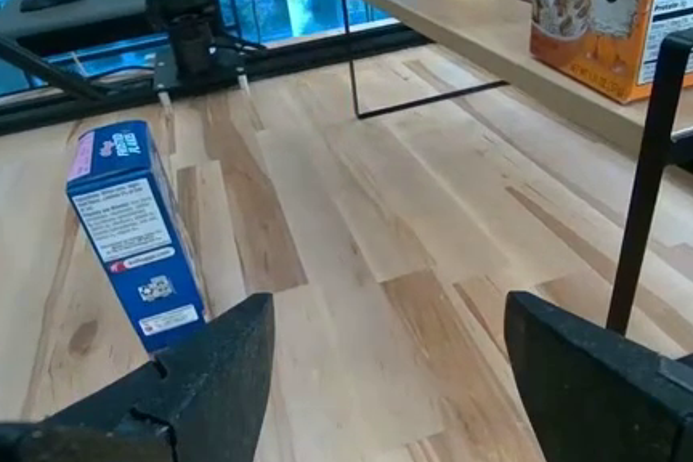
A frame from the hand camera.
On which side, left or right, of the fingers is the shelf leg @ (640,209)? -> Right
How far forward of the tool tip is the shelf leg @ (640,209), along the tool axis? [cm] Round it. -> 9cm
